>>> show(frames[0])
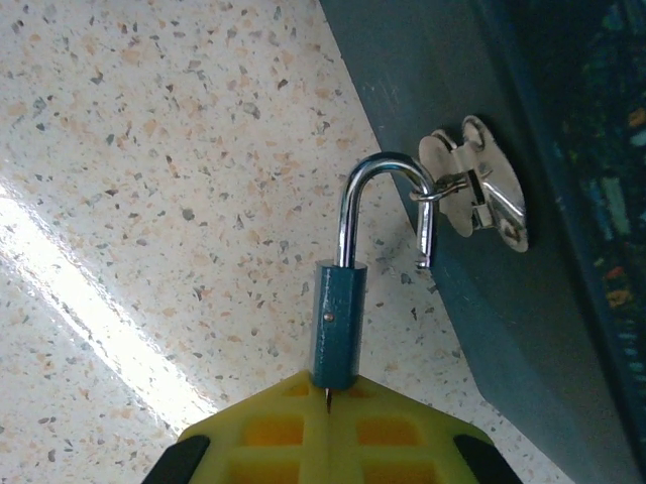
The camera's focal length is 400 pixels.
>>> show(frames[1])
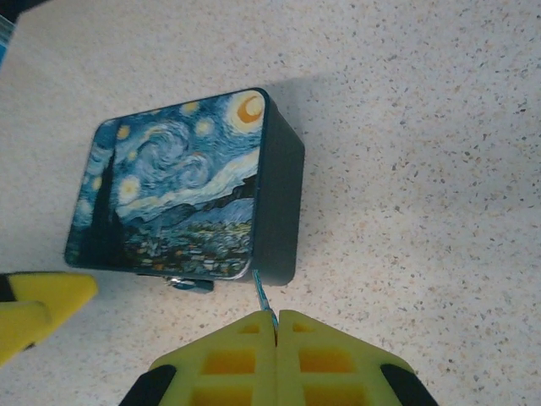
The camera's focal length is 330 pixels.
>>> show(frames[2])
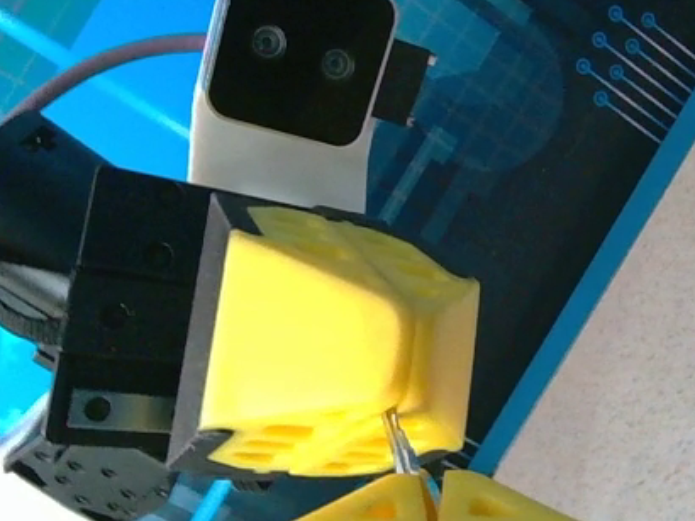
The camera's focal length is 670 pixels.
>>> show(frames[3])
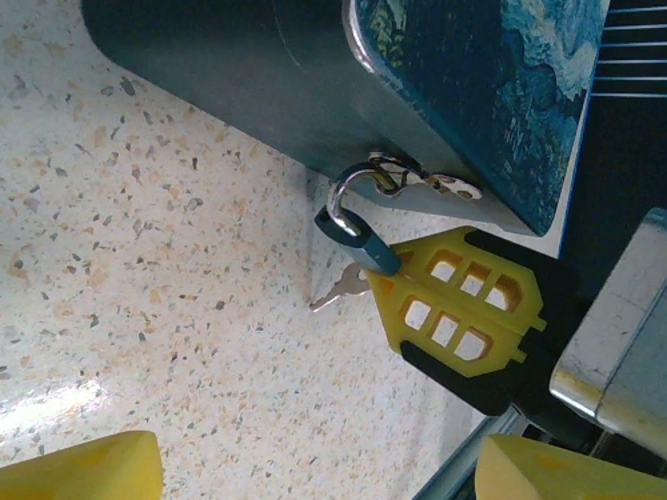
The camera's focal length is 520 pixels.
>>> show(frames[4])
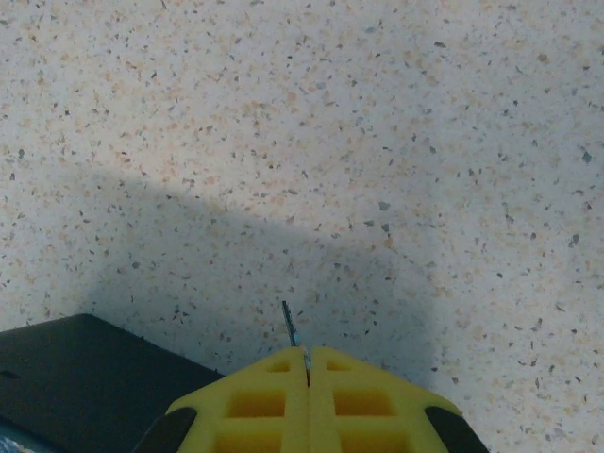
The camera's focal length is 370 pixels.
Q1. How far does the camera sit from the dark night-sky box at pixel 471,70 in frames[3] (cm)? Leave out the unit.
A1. 11.3

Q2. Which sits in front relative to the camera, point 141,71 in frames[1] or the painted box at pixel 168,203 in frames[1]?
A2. painted box at pixel 168,203 in frames[1]

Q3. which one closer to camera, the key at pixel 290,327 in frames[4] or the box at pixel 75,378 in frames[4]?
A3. box

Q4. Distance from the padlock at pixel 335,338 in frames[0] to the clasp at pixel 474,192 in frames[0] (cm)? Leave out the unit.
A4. 3.7

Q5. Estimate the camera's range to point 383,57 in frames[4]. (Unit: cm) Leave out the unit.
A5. 15.2

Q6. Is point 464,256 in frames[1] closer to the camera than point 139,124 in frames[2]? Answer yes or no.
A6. yes

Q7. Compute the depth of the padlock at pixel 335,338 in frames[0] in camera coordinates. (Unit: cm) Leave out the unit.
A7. 7.7

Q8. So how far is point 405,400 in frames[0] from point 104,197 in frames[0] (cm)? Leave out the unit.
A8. 10.0

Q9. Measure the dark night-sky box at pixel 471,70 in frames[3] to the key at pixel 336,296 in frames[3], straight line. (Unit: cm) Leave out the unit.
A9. 13.1

